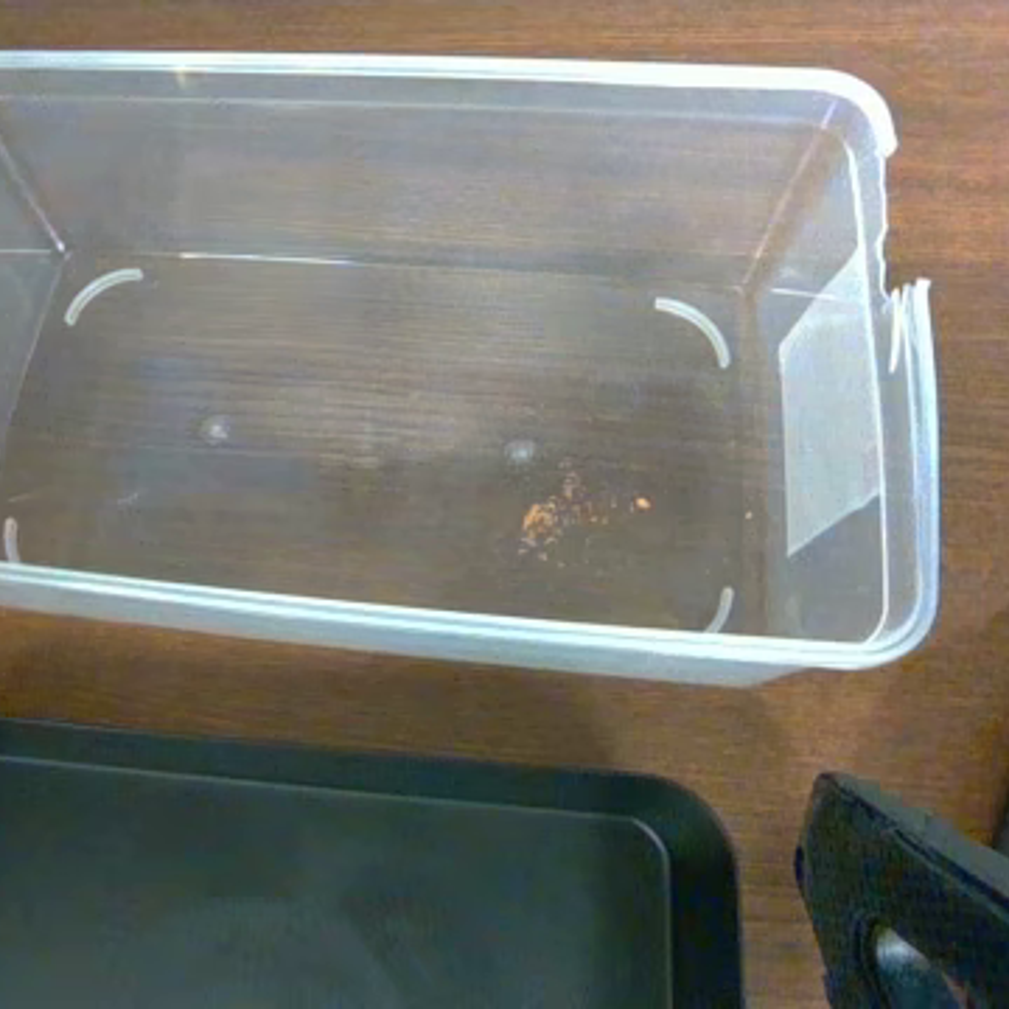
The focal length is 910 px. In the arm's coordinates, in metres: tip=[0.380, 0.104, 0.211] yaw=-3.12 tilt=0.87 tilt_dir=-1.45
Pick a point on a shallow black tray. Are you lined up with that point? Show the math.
Shallow black tray: at (161, 870)
Spot straight below the gripper: (441, 874)
Gap right in the picture ≈ -0.093 m
Gap up in the picture ≈ 0.000 m
Picture right, in the arm's axes = (cos(yaw), sin(yaw)) = (cos(-3.12), sin(-3.12)) = (-1.000, -0.022)
Picture up, in the arm's axes = (-sin(yaw), cos(yaw)) = (0.022, -1.000)
Move = gap right × picture right + gap up × picture up = -0.093 × (-1.000, -0.022) + 0.000 × (0.022, -1.000) = (0.093, 0.002) m
Target = tip + move = (0.380, 0.104) + (0.093, 0.002) = (0.473, 0.106) m
Distance to move = √(0.093² + 0.002²) = 0.093 m
Lined up (within 0.02 m)? 0.093 ≥ 0.02, so no
